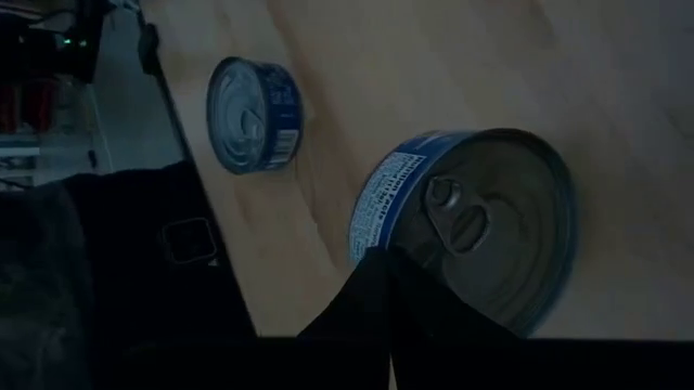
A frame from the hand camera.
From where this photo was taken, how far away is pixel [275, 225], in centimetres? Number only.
30.2

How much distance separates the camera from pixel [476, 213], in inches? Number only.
4.5

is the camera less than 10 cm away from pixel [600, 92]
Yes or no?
No

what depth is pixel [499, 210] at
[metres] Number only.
0.119

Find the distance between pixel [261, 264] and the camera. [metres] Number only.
0.328

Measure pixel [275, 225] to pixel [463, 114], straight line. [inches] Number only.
7.3

